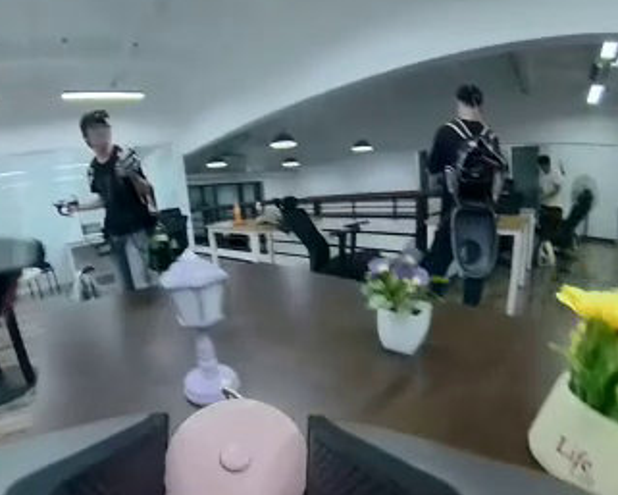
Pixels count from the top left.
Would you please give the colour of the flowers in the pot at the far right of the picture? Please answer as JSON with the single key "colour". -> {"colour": "yellow"}
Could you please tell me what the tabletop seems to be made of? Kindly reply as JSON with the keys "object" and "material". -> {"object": "tabletop", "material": "wood"}
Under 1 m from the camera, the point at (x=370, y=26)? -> no
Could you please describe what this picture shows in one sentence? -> A gripper holds a round pink object over a dark table with a small lantern-shaped ornament and two potted flowers, while several people stand or lean in the large room behind it.
